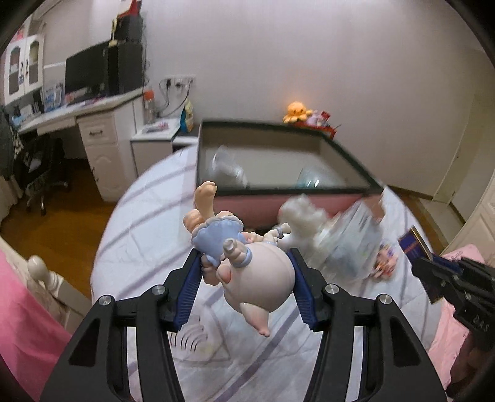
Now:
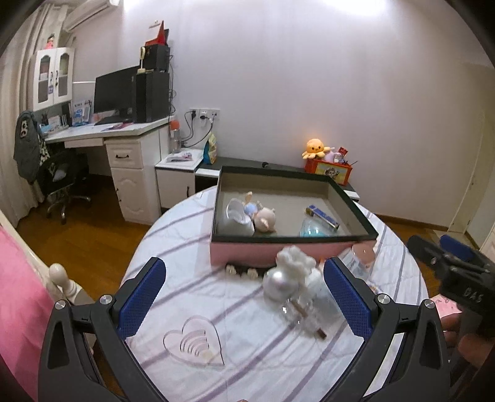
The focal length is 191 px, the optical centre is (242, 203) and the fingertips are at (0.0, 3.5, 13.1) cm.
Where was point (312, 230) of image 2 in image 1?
[311, 183]
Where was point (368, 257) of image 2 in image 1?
[378, 211]
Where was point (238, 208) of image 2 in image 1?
[226, 160]
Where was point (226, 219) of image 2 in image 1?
[212, 172]
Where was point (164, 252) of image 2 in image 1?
[141, 220]
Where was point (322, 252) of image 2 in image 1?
[329, 206]
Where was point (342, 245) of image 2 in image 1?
[348, 199]
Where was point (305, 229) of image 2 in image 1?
[302, 182]
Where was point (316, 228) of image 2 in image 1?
[314, 182]
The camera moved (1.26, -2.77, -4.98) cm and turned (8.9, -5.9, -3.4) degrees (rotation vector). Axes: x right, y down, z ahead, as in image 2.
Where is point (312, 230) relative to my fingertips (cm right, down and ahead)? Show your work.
Same point in image 1: (311, 183)
Lens distortion: small
Corrected for the turn = (311, 183) rotated by (-8.9, 5.9, 3.4) degrees = (334, 217)
Disparity in x = 334 − 312 = 22 px
Pixels from centre = 334 − 242 = 92 px
Depth = (focal length × move right − pixels from centre × move ahead) ÷ disparity = (191 × 1.26 − 92 × (-4.98)) ÷ 22 = (240.66 − (-458.16)) ÷ 22 = 698.82 ÷ 22 = 31.8 cm
Right of the camera ≈ 12.4 cm
Down from the camera ≈ 4.7 cm
From the fingertips = (right, down, depth) − fingertips = (12.4, 4.7, 31.8) − (0.0, 3.5, 13.1) = (12.4, 1.2, 18.7) cm
Between the fingers? no
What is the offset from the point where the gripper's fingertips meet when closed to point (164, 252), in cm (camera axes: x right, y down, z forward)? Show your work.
Same point in image 1: (141, 220)
Lens distortion: too large to triangulate
Estimated depth ≈ 27.1 cm
Right of the camera ≈ -12.0 cm
Down from the camera ≈ 7.6 cm
From the fingertips = (right, down, depth) − fingertips = (-12.0, 7.6, 27.1) − (0.0, 3.5, 13.1) = (-12.0, 4.1, 14.0) cm
Between the fingers? no
